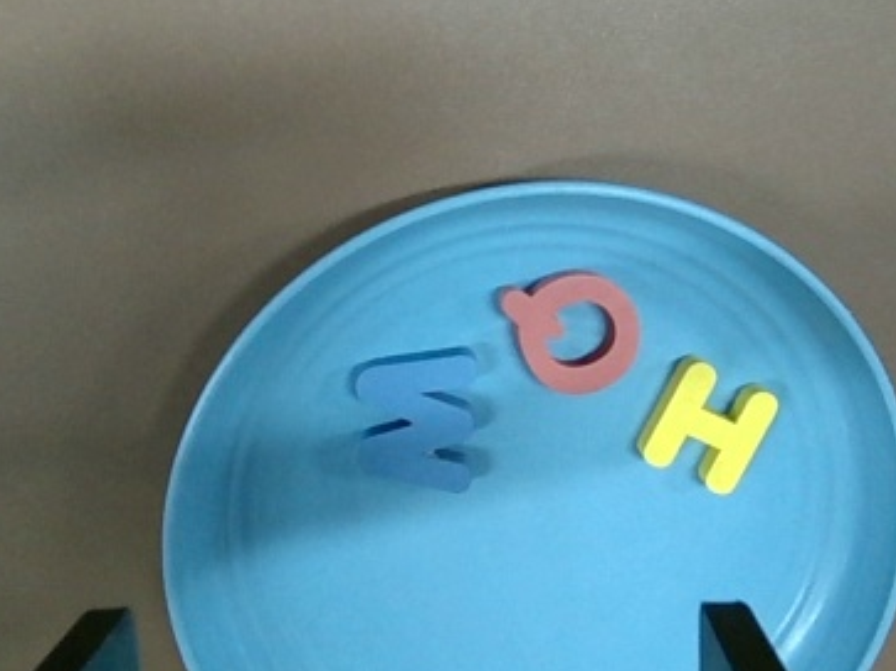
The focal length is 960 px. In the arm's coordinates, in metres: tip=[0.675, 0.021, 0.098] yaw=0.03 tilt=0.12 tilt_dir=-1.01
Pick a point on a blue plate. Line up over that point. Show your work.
Blue plate: pixel (529, 664)
Where the gripper would land: (418, 421)
Offset right in the image ~ 0.030 m
Offset up in the image ~ -0.076 m
Image right, in the arm's axes = (cos(yaw), sin(yaw)) = (cos(0.03), sin(0.03)) = (1.000, 0.030)
Image up, in the arm's axes = (-sin(yaw), cos(yaw)) = (-0.030, 1.000)
Move = offset right * image right + offset up * image up = 0.030 * (1.000, 0.030) + (-0.076) * (-0.030, 1.000) = (0.032, -0.075) m
New position = tip + move = (0.675, 0.021) + (0.032, -0.075) = (0.707, -0.054) m
Length of the move = sqrt(0.032**2 + (-0.075)**2) = 0.082 m
Already lined up (within 0.02 m)? 0.082 >= 0.02, so no
